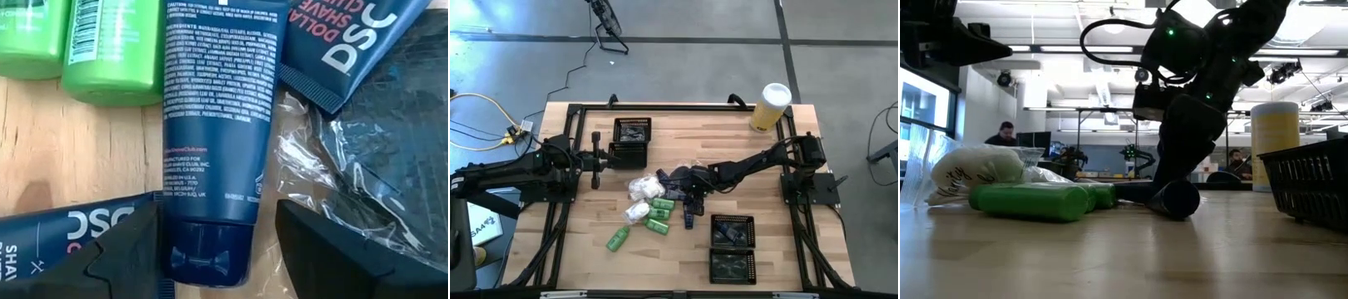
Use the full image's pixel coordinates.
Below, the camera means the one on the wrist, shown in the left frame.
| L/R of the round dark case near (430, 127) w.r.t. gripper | Right. |
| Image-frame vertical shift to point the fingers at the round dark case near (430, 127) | Up. |
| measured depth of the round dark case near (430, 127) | 0.094 m. |
